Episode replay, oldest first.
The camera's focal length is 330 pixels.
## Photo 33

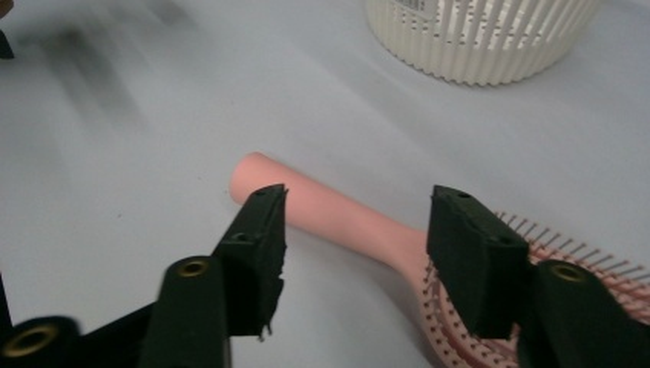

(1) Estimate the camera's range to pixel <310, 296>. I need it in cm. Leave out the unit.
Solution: 16.5
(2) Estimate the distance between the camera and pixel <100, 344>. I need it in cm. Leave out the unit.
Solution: 6.1
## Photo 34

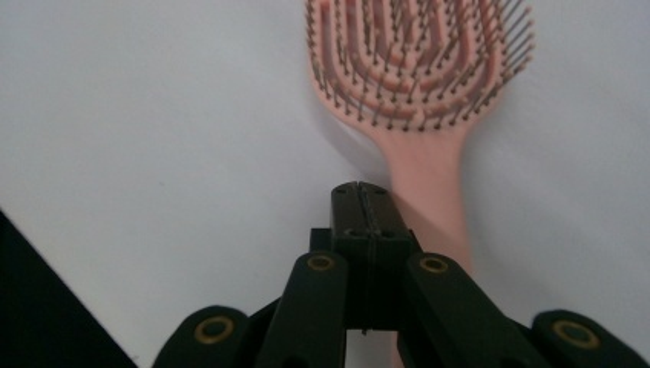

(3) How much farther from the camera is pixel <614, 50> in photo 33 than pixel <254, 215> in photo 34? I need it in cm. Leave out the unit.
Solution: 9.4
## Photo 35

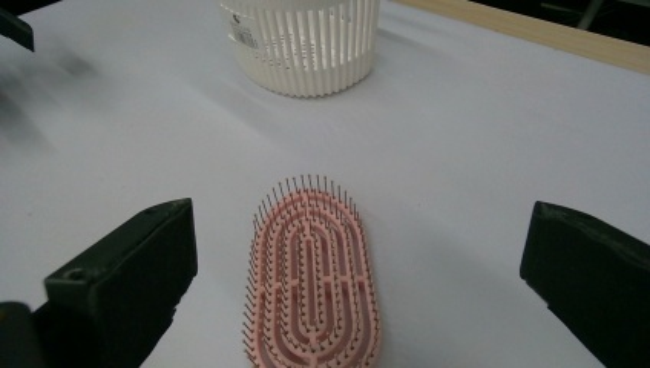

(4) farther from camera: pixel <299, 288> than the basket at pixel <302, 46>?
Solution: no
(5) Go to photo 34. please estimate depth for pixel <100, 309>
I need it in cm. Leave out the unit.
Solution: 12.3
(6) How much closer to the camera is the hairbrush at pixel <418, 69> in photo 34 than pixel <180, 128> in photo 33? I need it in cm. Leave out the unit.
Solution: 12.6
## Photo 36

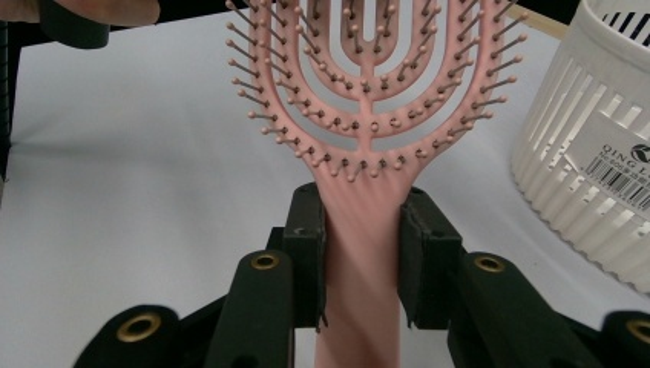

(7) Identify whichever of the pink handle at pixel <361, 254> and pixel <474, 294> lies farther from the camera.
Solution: pink handle at pixel <361, 254>
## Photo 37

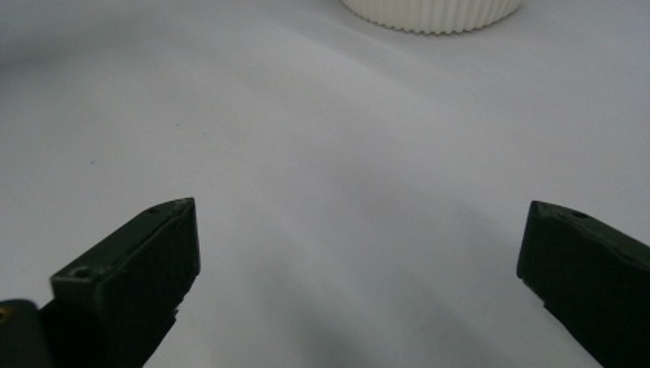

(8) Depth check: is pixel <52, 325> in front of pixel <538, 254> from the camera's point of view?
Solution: yes
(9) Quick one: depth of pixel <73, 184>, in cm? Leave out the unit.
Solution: 18.8
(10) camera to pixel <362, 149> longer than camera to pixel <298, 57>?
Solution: no
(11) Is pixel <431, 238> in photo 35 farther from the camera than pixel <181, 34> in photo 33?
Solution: no
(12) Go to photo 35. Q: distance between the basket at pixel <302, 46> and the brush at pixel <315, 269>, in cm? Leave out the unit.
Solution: 17.4
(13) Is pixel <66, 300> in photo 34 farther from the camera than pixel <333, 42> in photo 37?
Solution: no
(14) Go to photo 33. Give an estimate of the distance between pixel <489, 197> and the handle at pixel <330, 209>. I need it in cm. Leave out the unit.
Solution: 8.8
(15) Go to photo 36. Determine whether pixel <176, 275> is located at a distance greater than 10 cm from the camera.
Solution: yes
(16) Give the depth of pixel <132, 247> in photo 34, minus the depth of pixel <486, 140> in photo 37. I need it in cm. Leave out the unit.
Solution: -4.3
